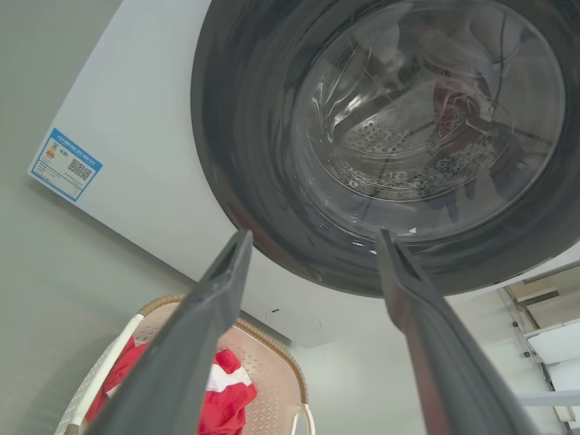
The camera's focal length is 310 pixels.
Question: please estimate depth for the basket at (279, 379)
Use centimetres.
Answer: 50.1

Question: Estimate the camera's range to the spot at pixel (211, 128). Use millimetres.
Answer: 351

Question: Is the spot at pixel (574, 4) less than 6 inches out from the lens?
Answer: No.

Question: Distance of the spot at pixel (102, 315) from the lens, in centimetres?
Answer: 47.5

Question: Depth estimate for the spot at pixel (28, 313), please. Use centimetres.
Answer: 41.0

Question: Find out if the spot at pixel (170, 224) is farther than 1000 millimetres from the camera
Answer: No.

